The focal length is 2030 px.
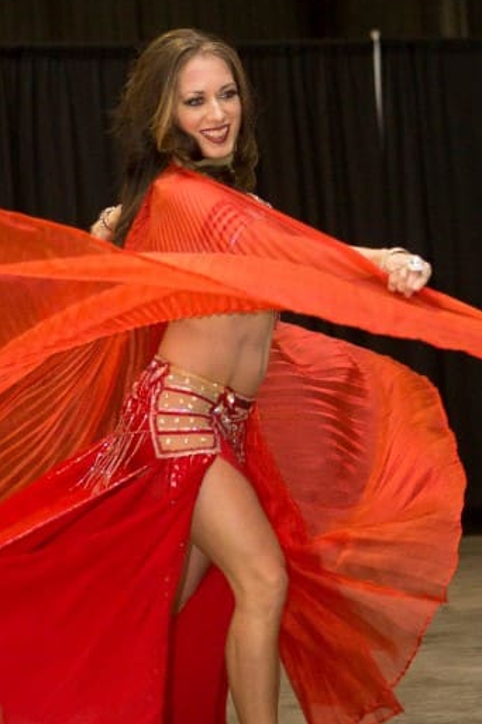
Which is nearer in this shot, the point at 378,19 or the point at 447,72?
the point at 447,72

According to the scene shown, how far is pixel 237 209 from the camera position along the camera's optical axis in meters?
3.06

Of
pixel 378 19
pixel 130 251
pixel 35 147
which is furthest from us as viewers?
pixel 378 19

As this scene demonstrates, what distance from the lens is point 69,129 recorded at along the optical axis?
7.54m

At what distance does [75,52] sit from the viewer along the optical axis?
758 centimetres

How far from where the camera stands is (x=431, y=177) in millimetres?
8142

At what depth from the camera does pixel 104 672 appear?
3078 millimetres

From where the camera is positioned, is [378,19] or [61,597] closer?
[61,597]

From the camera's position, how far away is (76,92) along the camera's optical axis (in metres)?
7.58

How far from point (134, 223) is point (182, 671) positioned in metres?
0.73

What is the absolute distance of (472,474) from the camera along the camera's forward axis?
26.6 ft

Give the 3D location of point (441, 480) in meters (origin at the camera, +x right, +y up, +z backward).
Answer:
(0.34, -0.20, -3.45)

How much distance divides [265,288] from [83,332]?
0.33 metres

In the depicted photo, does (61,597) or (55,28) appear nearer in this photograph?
(61,597)

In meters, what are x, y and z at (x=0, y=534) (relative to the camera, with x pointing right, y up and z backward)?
(-0.37, -0.27, -3.14)

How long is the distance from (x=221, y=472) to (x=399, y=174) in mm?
5110

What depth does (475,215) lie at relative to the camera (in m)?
8.20

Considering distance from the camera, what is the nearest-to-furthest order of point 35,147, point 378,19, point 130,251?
point 130,251, point 35,147, point 378,19

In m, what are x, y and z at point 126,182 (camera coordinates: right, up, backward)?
(-0.18, 0.29, -3.25)

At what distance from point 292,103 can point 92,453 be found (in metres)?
4.91

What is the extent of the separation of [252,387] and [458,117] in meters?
5.17

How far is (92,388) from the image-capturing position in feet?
11.1

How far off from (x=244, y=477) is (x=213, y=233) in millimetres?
382
